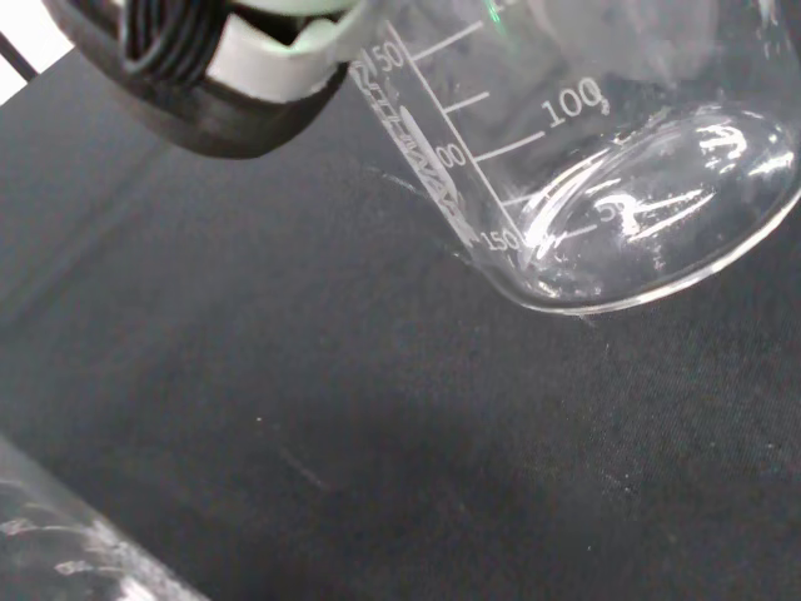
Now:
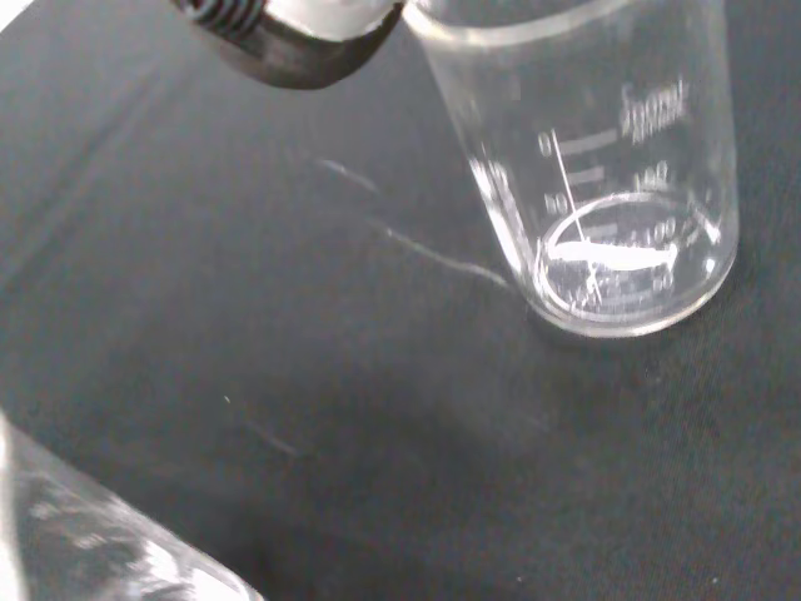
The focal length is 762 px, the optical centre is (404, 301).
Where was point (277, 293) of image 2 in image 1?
[321, 306]
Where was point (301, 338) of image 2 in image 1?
[343, 358]
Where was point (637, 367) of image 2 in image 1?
[745, 424]
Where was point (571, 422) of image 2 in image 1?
[659, 484]
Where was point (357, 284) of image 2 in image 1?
[411, 302]
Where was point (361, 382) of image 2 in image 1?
[407, 413]
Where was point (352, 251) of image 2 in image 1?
[408, 264]
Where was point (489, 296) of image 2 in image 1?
[564, 325]
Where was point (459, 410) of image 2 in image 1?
[521, 456]
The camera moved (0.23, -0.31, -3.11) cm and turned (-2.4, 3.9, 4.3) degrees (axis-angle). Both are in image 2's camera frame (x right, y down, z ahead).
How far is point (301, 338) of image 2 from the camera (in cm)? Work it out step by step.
Match in image 1: (343, 358)
Lens distortion: small
With the camera's turn undone = (343, 358) rotated by (2.4, -3.9, -4.3) degrees = (294, 333)
Shift in x = 294 - 301 = -7 px, too small to triangulate
Depth ≈ 26.4 cm
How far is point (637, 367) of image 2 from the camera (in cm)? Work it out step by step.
Match in image 1: (745, 424)
Lens distortion: small
With the camera's turn undone = (745, 424) rotated by (2.4, -3.9, -4.3) degrees = (690, 365)
Shift in x = 690 - 637 = 53 px
Pixels from centre = 690 - 404 = 286 px
Depth = (focal length × move right - pixels from centre × move ahead) / shift = (762 × 0.23 - 286 × (-3.11)) / 53 = (175.26 - (-889.46)) / 53 = 1064.72 / 53 = 20.1 cm
